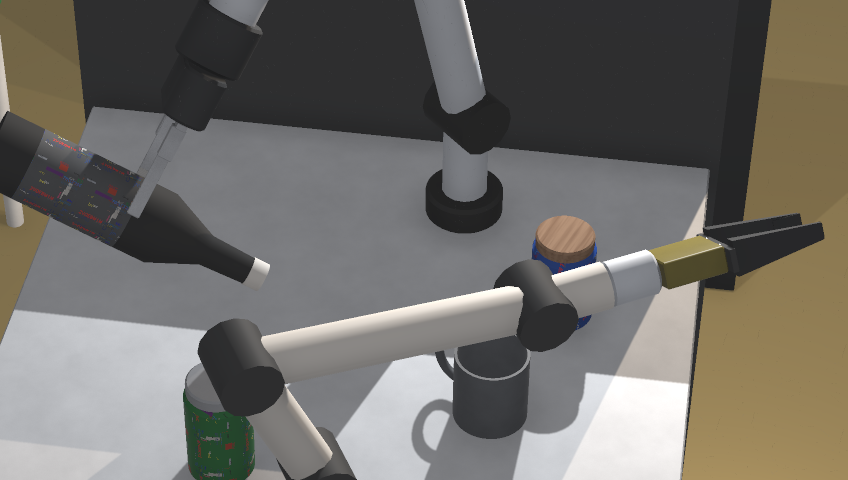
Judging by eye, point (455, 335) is 2.23 m from the camera.
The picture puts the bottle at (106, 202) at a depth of 2.41 m.
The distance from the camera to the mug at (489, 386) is 2.48 m.
